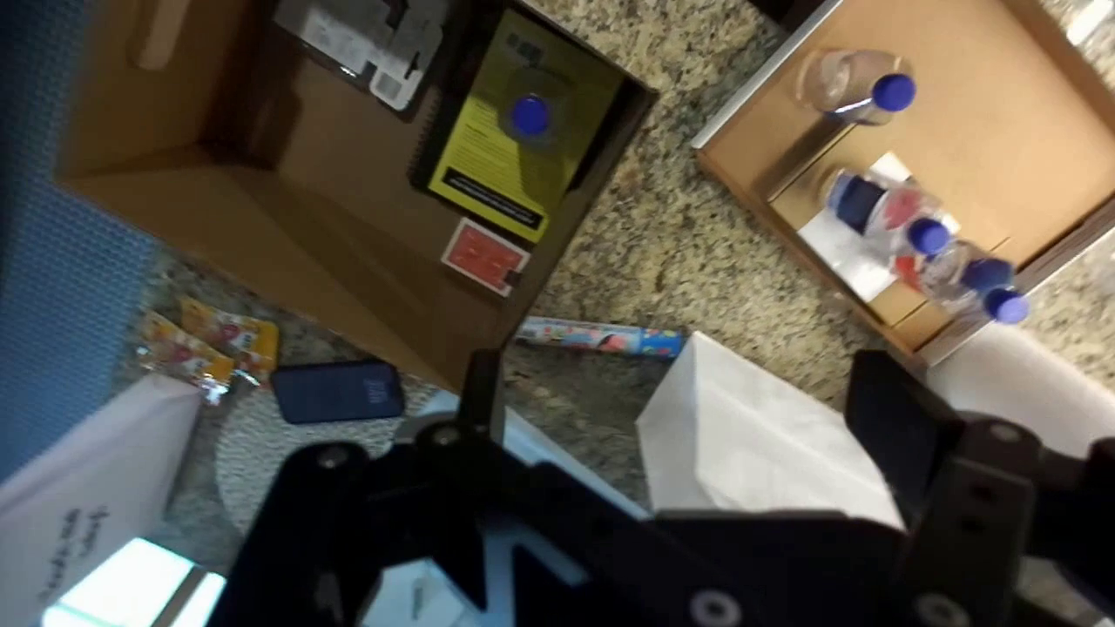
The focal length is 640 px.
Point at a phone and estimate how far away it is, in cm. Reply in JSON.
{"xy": [346, 390], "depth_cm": 73.6}
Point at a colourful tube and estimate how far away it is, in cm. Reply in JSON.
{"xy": [547, 332], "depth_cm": 79.9}
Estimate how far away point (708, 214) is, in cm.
76.2
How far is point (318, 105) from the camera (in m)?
0.716
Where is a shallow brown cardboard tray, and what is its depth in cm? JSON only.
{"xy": [230, 146], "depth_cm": 73.9}
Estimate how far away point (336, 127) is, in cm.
72.5
